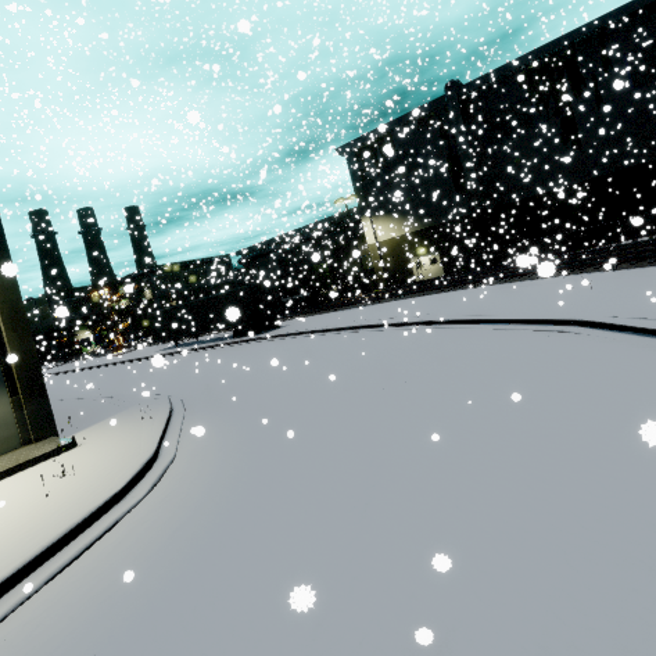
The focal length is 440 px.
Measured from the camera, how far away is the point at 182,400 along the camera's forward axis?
15.9m

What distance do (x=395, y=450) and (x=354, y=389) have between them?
4.40 metres

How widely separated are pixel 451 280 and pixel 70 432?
28.9 metres

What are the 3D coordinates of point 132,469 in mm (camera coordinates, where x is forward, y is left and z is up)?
(8901, 3998, -2852)

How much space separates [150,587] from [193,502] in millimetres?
2061

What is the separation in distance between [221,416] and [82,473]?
3893mm

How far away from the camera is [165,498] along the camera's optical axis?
788 cm

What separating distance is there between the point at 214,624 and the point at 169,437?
24.2 ft

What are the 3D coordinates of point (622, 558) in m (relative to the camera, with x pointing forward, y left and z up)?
(4.41, -2.57, -2.02)

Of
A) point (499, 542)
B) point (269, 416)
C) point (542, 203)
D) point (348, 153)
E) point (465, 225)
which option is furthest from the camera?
point (348, 153)

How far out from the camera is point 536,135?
3654cm

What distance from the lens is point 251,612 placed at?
4.66 meters

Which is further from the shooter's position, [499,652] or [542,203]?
[542,203]

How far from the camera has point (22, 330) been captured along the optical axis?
12579 mm

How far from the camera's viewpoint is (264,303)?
31237 millimetres

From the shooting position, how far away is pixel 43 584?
5927 millimetres

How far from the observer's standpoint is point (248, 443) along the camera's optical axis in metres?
9.76

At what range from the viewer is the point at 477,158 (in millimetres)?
39411

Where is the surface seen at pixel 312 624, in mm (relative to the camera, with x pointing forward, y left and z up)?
(4360, 171, -2734)

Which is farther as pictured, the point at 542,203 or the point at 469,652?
the point at 542,203

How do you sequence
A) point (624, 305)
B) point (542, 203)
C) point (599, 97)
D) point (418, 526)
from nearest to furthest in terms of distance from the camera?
1. point (418, 526)
2. point (624, 305)
3. point (599, 97)
4. point (542, 203)

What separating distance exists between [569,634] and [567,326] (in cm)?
1064
